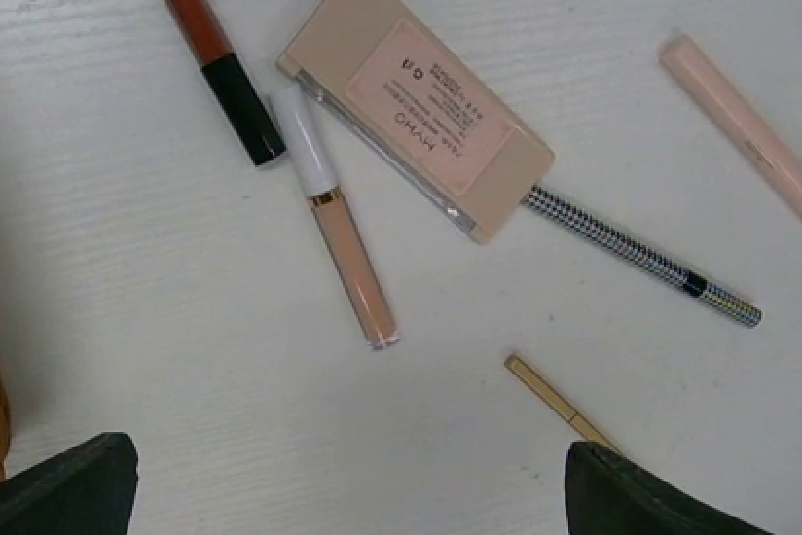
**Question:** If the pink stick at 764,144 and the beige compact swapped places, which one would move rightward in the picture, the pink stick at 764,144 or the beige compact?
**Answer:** the beige compact

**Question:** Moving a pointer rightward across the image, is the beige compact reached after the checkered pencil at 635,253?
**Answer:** no

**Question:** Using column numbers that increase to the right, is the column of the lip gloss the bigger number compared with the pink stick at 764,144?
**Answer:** no

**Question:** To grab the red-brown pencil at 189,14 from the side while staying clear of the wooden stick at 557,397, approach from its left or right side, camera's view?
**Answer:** left

